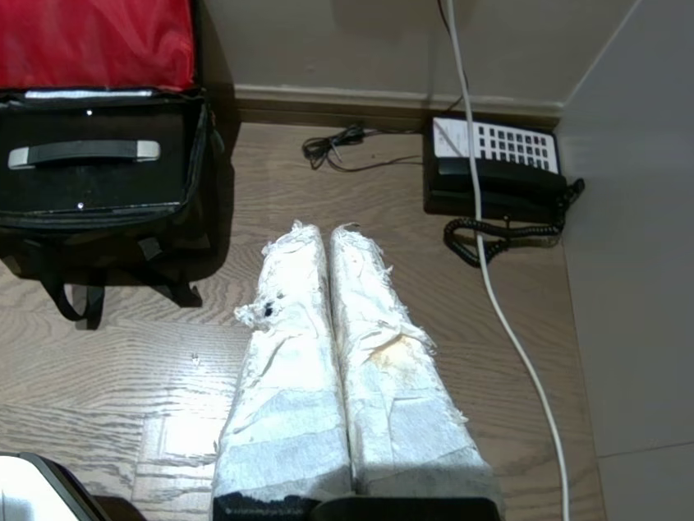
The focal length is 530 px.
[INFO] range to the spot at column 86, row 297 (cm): 73.9
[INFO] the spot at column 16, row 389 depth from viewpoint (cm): 67.9
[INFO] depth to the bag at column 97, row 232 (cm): 63.0
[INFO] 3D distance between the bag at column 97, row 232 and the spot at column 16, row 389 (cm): 26.4
